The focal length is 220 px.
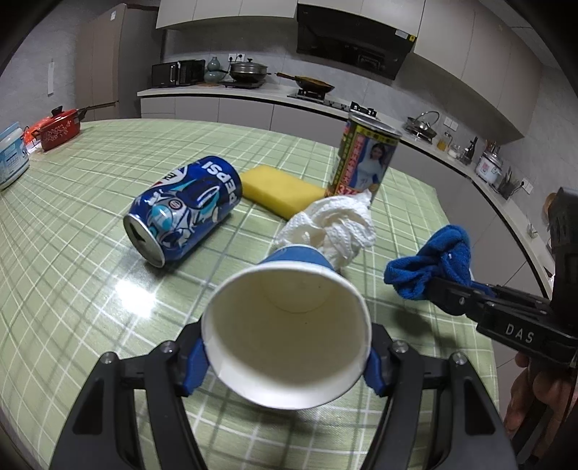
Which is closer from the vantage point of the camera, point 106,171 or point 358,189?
point 358,189

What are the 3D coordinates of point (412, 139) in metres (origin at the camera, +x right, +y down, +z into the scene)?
(0.953, -0.788, 1.266)

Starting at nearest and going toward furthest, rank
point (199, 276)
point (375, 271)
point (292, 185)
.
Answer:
1. point (199, 276)
2. point (375, 271)
3. point (292, 185)

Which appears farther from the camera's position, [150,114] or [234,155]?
[150,114]

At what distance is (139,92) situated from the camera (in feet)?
4.31

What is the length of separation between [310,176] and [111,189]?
30.2 cm

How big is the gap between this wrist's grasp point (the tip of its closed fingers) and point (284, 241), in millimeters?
74

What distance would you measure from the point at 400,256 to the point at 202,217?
0.721 ft

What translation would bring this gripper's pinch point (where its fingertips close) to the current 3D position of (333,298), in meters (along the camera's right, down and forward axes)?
(0.030, -0.006, -0.008)

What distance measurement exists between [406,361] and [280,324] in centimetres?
8.0

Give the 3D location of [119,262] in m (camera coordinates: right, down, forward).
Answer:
(-0.153, 0.014, 0.166)

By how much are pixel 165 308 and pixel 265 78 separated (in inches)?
85.41

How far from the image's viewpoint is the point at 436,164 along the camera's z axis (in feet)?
4.19

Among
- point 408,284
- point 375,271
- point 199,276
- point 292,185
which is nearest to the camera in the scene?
point 408,284

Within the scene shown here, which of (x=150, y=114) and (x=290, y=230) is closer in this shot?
(x=290, y=230)

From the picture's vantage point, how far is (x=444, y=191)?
4.578 feet

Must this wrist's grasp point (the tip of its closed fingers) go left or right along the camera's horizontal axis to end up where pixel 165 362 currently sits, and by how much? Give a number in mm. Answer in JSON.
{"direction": "left", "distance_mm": 43}

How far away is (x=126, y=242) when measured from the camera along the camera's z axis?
18.3cm

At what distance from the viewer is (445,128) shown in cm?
144.9

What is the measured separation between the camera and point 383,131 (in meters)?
0.15

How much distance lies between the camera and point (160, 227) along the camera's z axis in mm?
138

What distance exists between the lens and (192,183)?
0.557 feet

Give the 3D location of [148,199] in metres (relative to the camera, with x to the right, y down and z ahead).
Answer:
(-0.100, -0.036, 0.141)

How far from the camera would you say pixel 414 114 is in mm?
1483

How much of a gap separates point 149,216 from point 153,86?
2231mm

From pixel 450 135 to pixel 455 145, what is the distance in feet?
0.99

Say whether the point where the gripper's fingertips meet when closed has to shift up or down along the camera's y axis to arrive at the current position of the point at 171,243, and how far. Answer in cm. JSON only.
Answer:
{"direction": "up", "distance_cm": 3.8}
